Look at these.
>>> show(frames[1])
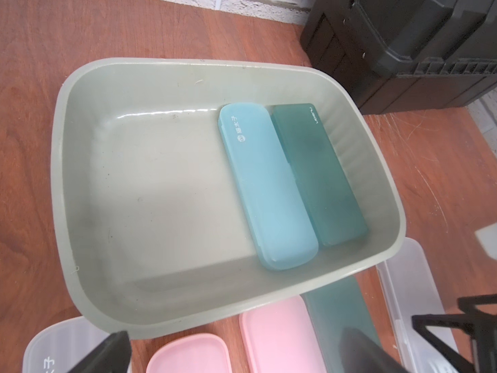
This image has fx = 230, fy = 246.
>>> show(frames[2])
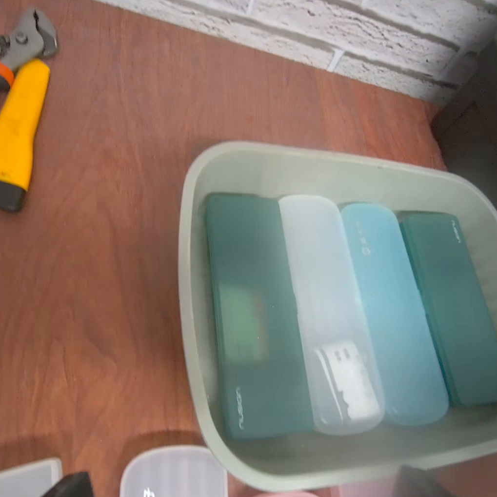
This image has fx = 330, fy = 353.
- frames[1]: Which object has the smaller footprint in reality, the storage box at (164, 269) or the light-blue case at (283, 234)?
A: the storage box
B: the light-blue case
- B
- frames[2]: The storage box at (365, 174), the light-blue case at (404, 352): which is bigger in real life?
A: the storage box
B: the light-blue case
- A
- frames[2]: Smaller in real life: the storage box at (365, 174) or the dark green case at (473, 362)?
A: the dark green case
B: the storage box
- A
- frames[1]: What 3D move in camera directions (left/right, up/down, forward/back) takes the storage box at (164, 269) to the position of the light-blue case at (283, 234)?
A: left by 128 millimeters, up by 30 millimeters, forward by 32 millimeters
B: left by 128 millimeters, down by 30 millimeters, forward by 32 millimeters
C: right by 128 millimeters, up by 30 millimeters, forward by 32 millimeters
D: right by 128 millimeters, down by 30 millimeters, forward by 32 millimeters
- C
